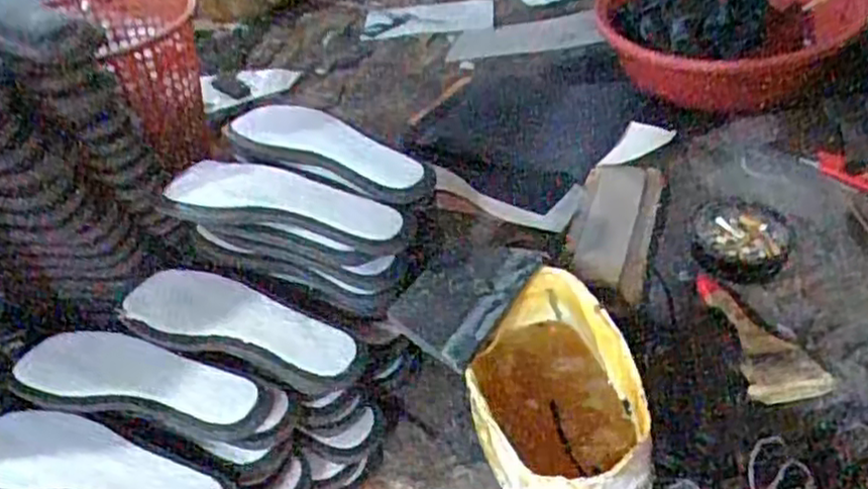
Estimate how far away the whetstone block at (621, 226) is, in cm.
79.3
